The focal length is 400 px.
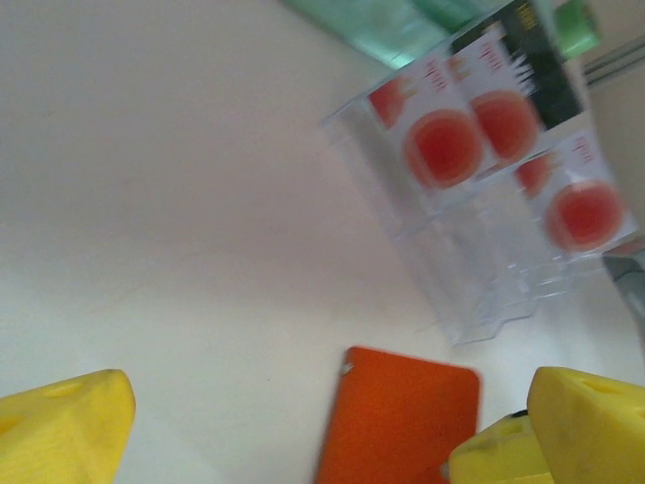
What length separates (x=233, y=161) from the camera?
22.7 cm

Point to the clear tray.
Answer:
(474, 292)

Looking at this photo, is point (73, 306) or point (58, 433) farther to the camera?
point (73, 306)

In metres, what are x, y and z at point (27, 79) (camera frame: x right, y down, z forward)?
(-0.131, -0.072, 0.174)

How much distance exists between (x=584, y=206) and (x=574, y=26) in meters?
0.194

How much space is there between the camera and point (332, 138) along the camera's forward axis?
0.915ft

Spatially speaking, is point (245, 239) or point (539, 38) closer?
point (245, 239)

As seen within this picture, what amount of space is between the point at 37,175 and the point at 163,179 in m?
0.053

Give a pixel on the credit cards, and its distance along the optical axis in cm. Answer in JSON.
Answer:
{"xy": [443, 146], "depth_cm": 27.1}

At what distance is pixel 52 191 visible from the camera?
17.0 centimetres

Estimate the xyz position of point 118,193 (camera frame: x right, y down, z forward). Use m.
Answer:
(-0.097, -0.023, 0.186)

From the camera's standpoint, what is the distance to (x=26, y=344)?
15.3cm

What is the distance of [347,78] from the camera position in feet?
0.997

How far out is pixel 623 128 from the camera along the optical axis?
690 millimetres

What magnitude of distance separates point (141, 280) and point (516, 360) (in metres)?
0.326

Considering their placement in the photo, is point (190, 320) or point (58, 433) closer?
point (58, 433)

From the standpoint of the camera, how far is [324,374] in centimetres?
23.1

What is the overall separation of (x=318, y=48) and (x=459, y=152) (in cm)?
12.8

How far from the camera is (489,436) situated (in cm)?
16.6
